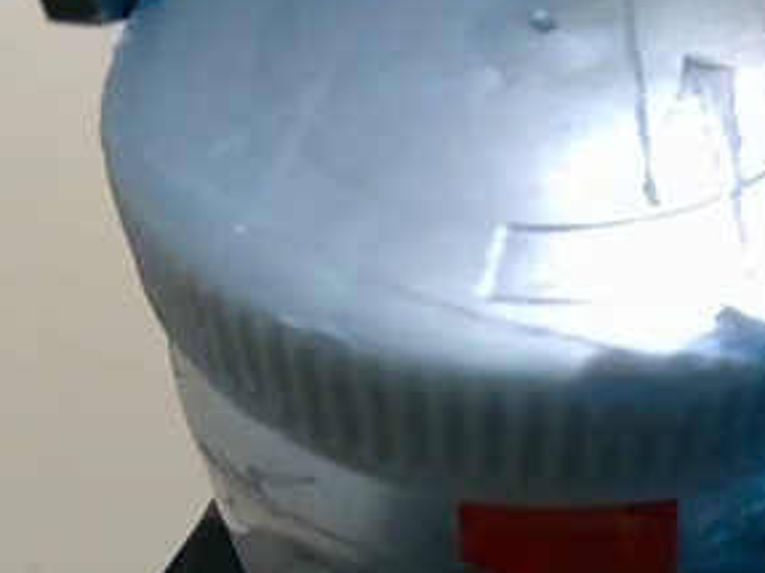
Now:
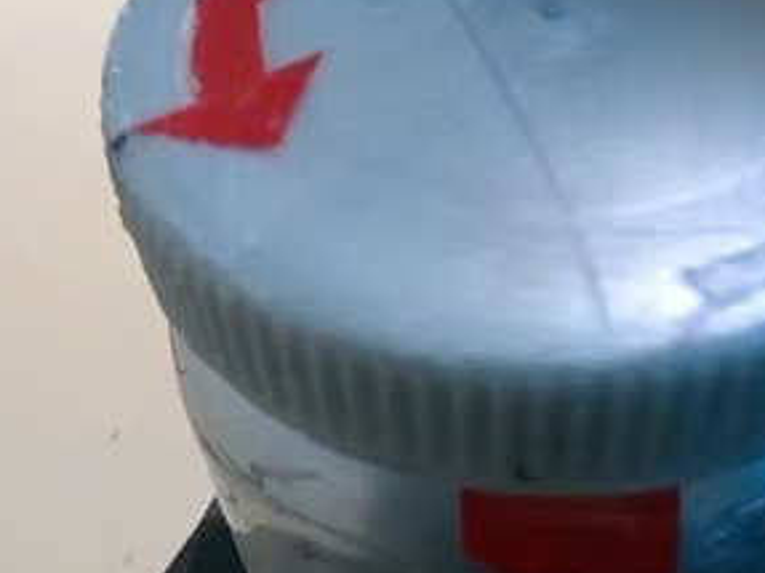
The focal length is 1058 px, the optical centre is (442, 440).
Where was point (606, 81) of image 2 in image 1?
moved
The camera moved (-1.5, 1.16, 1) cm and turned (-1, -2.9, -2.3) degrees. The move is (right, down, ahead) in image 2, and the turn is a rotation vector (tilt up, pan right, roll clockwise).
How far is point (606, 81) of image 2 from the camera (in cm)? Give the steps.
Same point in image 1: it moved, so can't triangulate
Depth ≈ 6.5 cm
